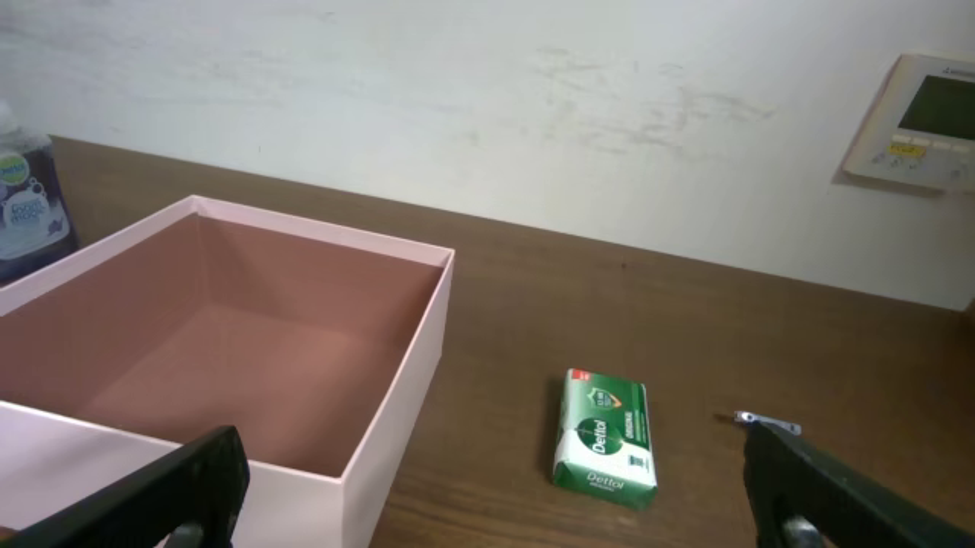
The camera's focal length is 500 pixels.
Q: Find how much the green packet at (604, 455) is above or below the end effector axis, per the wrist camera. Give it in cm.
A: 14.4 centimeters down
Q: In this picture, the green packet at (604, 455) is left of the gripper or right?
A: Right
